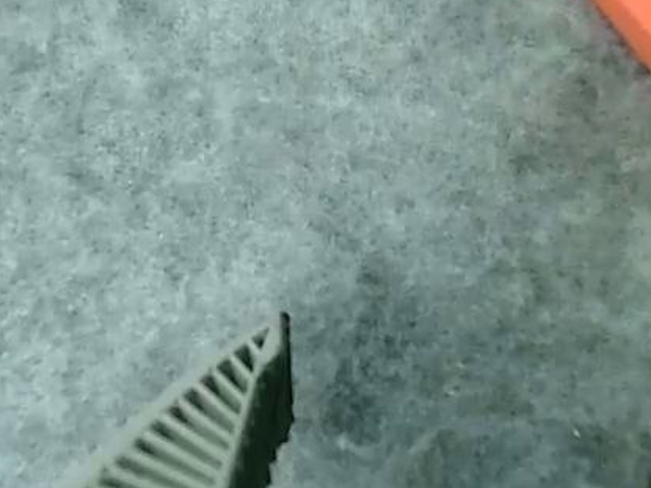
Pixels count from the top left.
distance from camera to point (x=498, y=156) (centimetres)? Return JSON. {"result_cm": 17.1}
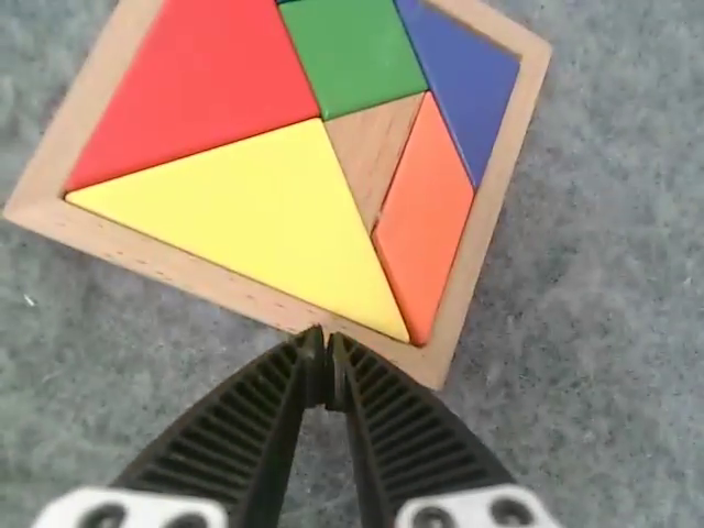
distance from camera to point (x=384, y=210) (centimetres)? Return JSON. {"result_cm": 14.8}
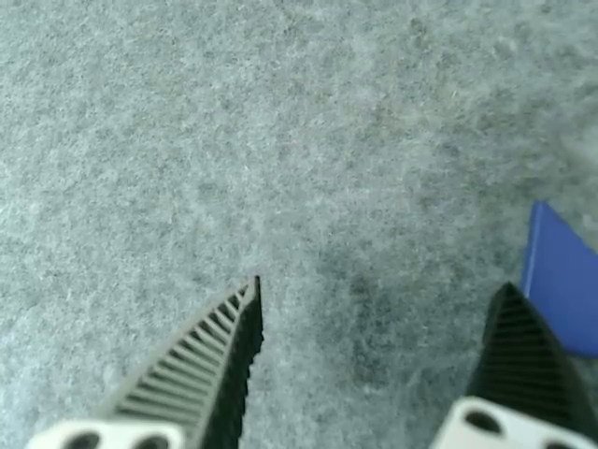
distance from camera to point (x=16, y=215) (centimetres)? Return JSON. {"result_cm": 19.2}
